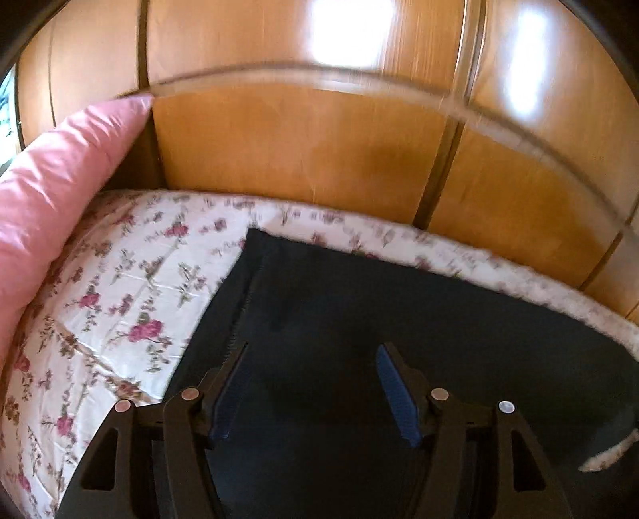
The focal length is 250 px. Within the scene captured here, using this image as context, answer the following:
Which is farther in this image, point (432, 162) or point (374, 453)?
point (432, 162)

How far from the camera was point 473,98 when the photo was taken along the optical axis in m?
0.16

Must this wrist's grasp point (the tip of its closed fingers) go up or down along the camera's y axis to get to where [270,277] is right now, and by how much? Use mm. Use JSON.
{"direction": "up", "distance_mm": 33}

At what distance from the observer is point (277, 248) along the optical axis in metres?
0.19

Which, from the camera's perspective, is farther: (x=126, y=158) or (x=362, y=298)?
(x=126, y=158)

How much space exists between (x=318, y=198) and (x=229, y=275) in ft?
0.53

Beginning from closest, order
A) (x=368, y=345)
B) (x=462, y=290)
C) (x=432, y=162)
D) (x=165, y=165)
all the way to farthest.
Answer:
(x=368, y=345)
(x=462, y=290)
(x=432, y=162)
(x=165, y=165)

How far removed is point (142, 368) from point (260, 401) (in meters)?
0.09

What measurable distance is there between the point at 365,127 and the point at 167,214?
0.23 meters

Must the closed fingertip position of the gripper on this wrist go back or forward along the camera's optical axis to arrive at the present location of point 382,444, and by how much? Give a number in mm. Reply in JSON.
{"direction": "back", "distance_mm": 26}

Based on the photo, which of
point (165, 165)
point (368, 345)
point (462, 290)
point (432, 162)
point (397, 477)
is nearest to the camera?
point (397, 477)

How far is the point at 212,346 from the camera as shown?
5.43 inches

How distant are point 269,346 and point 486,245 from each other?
0.976 feet

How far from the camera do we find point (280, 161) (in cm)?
26.3

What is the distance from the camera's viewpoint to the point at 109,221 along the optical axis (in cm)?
22.2

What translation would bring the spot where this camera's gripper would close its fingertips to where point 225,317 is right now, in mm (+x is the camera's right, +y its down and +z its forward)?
(-58, -6, 21)

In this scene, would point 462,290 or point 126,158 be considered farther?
point 126,158

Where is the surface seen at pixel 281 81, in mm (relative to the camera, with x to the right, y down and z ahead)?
(-34, -202, 195)

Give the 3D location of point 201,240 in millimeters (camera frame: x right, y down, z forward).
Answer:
(-103, -31, 206)

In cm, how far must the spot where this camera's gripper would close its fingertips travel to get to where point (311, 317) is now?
2.6

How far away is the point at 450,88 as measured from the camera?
0.532 ft

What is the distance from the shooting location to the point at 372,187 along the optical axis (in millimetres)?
263

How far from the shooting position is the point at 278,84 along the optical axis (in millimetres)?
197

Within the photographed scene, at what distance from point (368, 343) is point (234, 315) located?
8.8 cm

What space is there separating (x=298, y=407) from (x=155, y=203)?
278 mm

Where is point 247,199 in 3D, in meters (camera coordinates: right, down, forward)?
(-0.073, -0.083, 0.253)

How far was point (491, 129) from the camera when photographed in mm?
171
